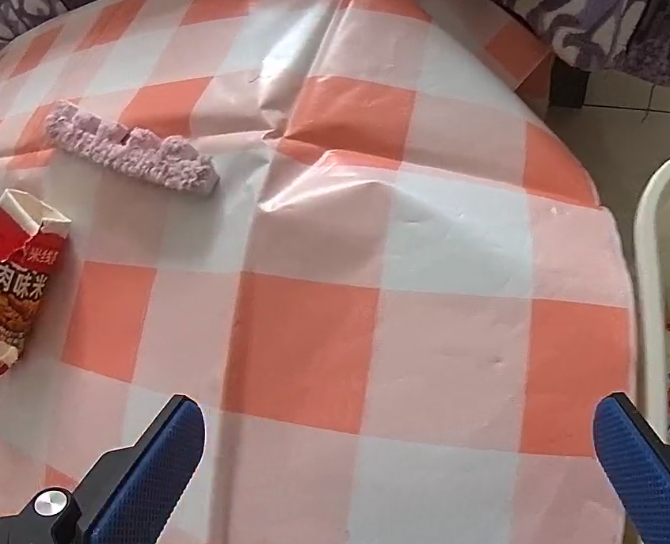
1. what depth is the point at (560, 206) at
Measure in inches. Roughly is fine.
8 in
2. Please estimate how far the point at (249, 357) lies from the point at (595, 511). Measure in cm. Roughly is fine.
15 cm
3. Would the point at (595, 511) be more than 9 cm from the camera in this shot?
Yep
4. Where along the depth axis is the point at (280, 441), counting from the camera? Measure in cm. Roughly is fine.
18 cm
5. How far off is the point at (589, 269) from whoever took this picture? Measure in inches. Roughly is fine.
7 in
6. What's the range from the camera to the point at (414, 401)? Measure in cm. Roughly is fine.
17 cm
